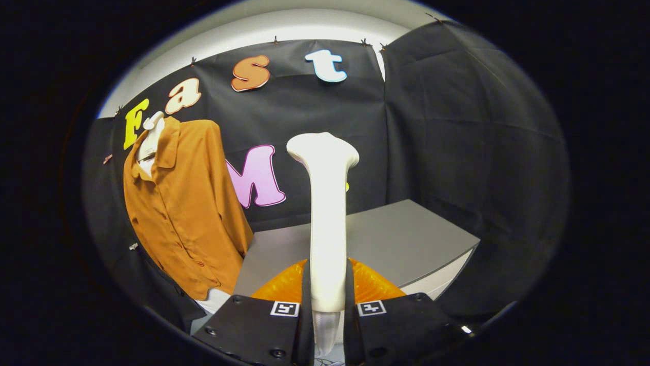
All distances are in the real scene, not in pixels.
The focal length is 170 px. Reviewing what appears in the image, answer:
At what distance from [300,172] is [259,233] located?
40.3cm

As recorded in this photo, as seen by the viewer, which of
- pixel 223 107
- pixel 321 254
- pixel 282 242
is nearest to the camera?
pixel 321 254

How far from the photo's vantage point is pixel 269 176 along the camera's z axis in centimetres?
73.6

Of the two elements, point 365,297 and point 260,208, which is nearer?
point 365,297

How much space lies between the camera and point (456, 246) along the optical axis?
0.797 ft

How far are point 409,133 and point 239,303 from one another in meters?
0.86

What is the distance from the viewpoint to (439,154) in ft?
1.84

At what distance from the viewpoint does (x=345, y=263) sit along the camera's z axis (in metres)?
0.12

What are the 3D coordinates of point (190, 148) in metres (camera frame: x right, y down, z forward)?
(-0.301, -0.092, 0.278)

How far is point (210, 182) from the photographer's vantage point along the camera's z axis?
0.979ft

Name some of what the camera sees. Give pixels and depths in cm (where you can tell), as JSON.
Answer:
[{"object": "white garment steamer", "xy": [326, 213], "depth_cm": 13.0}, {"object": "grey table", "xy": [402, 244], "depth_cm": 30.9}, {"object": "orange-brown button shirt", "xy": [184, 213]}, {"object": "white mannequin", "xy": [150, 138]}]

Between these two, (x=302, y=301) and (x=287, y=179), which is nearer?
(x=302, y=301)

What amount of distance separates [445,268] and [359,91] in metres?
0.91

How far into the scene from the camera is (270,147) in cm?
70.7

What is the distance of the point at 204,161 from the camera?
0.958 ft

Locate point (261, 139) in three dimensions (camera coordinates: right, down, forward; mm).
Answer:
(-280, -224, 689)

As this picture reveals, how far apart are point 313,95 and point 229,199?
0.66 m

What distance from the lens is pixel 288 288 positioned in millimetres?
84
